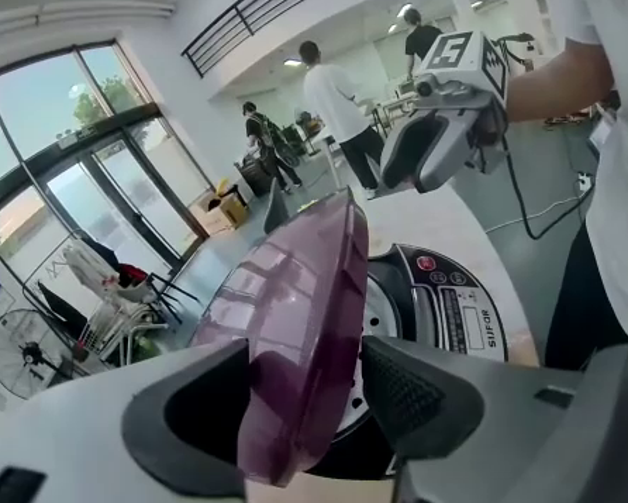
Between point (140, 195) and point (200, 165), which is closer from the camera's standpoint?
point (140, 195)

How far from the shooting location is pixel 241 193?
4.253 meters

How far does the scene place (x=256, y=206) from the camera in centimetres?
388.1

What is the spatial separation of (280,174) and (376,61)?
5.375 meters

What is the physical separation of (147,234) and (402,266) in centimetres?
370.8

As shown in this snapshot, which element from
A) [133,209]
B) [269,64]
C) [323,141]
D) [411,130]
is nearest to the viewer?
[411,130]

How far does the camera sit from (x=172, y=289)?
9.354 ft

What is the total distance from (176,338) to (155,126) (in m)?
3.747

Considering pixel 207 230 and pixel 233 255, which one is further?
pixel 207 230

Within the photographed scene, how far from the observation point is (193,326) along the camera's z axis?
198.1 cm

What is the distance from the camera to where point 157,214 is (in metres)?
2.963

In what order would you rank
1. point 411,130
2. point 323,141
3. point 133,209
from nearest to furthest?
point 411,130 < point 323,141 < point 133,209

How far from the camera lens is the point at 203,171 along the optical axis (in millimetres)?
3855

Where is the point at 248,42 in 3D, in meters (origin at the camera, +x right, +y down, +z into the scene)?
(-1.234, -4.017, 2.918)

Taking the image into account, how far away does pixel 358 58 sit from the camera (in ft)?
17.001

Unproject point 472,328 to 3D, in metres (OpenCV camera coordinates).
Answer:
(0.134, 0.067, 0.154)

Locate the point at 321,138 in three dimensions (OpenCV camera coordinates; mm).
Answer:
(93, -1245, 2163)

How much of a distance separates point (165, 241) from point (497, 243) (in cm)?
409.8

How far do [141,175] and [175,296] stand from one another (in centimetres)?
207.2

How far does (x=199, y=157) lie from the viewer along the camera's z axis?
3.628 m

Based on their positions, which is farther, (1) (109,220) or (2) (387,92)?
(2) (387,92)

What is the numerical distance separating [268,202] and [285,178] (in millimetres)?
545

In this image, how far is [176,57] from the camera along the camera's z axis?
2936 millimetres
